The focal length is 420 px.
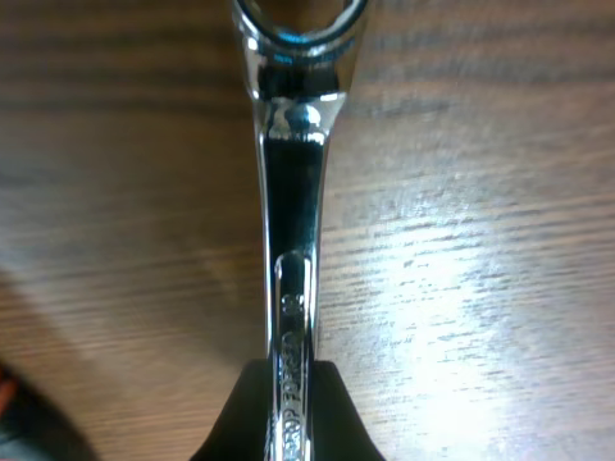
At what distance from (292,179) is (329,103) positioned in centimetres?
1.4

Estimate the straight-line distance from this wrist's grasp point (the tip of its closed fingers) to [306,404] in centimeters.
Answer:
0.9

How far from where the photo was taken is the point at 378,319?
0.097 metres

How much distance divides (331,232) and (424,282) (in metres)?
0.025

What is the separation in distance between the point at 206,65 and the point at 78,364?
0.257 feet

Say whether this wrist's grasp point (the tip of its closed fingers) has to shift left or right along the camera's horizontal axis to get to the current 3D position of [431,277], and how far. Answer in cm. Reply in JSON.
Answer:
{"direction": "right", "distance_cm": 3.1}

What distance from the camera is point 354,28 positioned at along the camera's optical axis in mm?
65

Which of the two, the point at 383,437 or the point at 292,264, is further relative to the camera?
the point at 383,437

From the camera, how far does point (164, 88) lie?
0.225 feet

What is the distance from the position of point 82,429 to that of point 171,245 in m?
0.068

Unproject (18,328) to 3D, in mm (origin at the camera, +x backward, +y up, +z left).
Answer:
(-92, -23, 67)

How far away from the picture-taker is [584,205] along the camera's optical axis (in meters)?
0.086

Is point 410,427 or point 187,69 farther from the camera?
point 410,427

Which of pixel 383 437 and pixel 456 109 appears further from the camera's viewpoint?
pixel 383 437

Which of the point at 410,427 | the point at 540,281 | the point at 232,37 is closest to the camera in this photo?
the point at 232,37

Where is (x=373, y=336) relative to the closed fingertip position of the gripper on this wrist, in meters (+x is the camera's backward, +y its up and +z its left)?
(-0.005, 0.009, -0.020)

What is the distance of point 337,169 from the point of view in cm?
7.8

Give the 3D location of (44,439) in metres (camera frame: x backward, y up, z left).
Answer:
(-0.101, -0.053, 0.066)

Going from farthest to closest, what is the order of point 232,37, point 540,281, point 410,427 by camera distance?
point 410,427 > point 540,281 > point 232,37

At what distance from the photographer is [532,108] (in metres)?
0.075

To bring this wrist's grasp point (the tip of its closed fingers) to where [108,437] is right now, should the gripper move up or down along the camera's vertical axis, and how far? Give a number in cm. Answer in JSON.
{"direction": "down", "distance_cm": 2.3}

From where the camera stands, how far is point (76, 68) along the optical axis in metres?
0.066

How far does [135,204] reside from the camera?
0.258 feet

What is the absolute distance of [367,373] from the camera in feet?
0.349

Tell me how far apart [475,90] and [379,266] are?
0.039m

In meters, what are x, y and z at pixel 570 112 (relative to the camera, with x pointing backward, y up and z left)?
(-0.076, 0.021, -0.047)

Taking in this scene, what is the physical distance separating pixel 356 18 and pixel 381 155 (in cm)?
2.4
